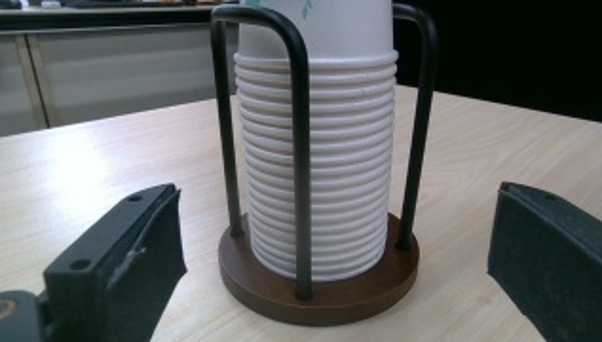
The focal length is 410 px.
Q: From where this photo was taken, how far away is the surface at (464, 318), in inches? A rough figure will do. Answer in a sentence.
A: Along the camera's viewing axis, the surface at (464, 318) is 7 in out.
Q: Of the surface at (357, 8) and the surface at (44, 31), which one is farther from the camera? Answer in a sentence.
A: Ranking the surface at (44, 31) and the surface at (357, 8) by depth, the farther comes out as the surface at (44, 31).
Q: Which object has the greater depth, the surface at (521, 266) or the surface at (365, 84)? Answer in a sentence.
A: Comparing the surface at (365, 84) and the surface at (521, 266), the more distant object is the surface at (365, 84).
